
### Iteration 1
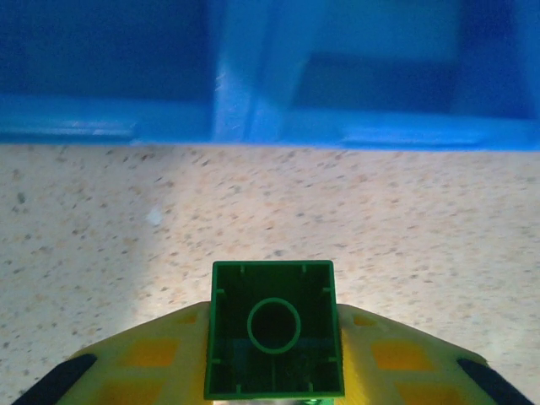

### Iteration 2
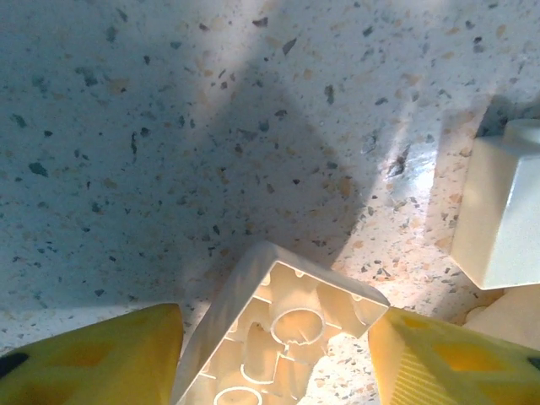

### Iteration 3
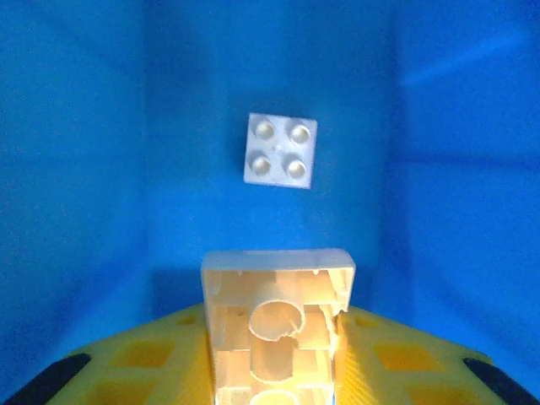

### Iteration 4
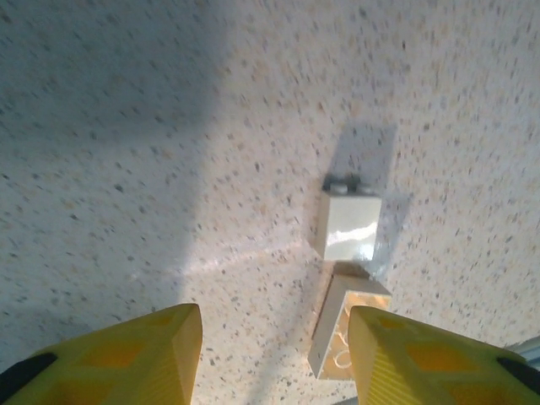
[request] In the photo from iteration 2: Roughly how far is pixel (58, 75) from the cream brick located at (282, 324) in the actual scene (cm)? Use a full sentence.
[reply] The Euclidean distance from pixel (58, 75) to the cream brick located at (282, 324) measures 7.7cm.
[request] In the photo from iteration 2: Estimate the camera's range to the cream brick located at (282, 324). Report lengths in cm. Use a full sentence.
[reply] The camera is separated from the cream brick located at (282, 324) by 8.1cm.
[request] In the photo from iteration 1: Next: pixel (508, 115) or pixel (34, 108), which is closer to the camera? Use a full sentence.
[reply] When pixel (508, 115) and pixel (34, 108) are compared by distance to the camera, the closer is pixel (34, 108).
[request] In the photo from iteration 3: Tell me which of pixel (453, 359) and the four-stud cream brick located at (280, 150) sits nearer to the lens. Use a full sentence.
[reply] Measured from the camera, the closer of pixel (453, 359) and the four-stud cream brick located at (280, 150) is pixel (453, 359).
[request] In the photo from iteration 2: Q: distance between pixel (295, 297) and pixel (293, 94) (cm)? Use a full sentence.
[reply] Pixel (293, 94) lies at a distance from pixel (295, 297) of about 4.8cm.
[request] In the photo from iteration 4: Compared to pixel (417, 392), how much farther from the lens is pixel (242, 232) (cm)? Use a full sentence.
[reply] How much farther pixel (242, 232) is than pixel (417, 392) from the camera: 13.7cm.
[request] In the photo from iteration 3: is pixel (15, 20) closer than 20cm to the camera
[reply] Yes
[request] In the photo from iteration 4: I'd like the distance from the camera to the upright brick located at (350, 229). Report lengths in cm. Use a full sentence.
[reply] Along the camera's viewing axis, the upright brick located at (350, 229) is 18.5cm out.
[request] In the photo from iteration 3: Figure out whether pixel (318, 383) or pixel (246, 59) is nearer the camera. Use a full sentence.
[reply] Of pixel (246, 59) and pixel (318, 383), nearest the camera position is pixel (318, 383).
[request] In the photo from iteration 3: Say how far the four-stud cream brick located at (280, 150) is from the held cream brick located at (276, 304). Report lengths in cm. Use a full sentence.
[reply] The held cream brick located at (276, 304) lies at a distance from the four-stud cream brick located at (280, 150) of about 8.9cm.
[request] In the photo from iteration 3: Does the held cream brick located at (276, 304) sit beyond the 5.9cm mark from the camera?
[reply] Yes
